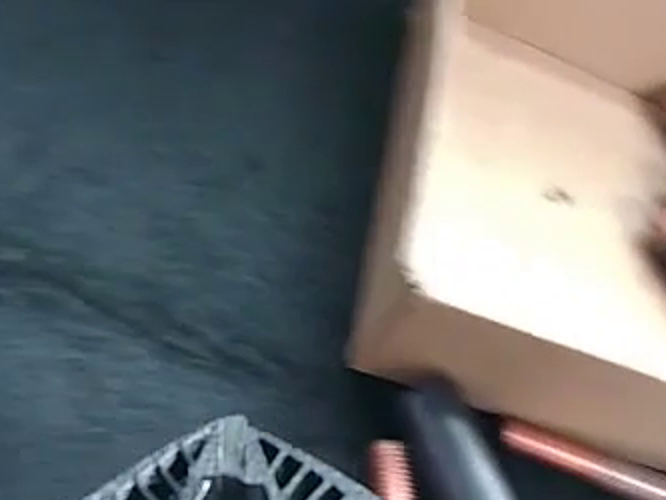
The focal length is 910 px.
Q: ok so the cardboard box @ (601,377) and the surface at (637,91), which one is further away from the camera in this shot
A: The more distant is the surface at (637,91).
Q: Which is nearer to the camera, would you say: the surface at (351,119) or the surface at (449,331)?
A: The surface at (449,331), it seems.
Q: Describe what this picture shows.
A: A blurry close view shows an open cardboard box on a dark surface, with a slotted grey gripper finger, a black rod-like object and reddish-orange pieces near the bottom.
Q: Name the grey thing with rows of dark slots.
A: a gripper finger
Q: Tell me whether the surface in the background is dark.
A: Yes, the surface is dark.
